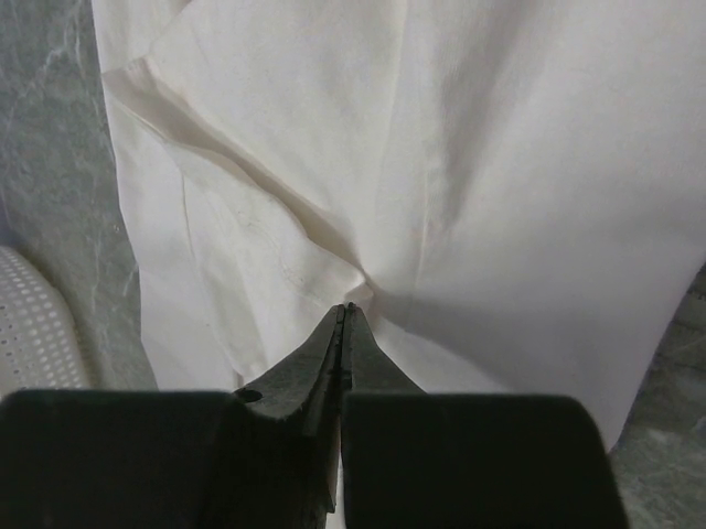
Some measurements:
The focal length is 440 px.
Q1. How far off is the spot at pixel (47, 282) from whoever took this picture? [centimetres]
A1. 48.3

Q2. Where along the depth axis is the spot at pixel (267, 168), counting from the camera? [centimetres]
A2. 17.1

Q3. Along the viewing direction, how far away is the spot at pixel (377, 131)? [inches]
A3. 5.3

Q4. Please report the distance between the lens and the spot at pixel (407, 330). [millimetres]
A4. 157

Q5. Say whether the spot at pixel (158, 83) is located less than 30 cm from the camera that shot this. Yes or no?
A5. yes

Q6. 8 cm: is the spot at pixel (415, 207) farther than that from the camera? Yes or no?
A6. yes

